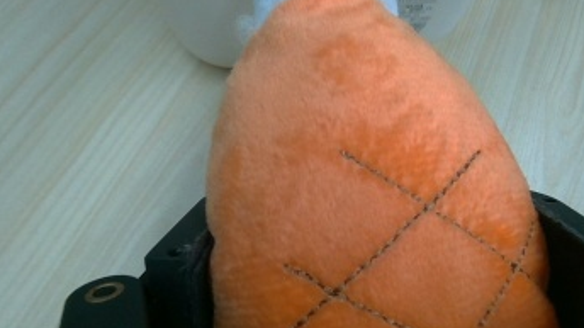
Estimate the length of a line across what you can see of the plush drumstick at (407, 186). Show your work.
True size ≈ 6.5 cm
Edge pixels: (207, 186), (527, 186)
Apparent size = 527 − 207 = 320 px
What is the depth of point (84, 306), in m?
0.060
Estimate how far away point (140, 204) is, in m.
0.195
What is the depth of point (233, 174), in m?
0.070
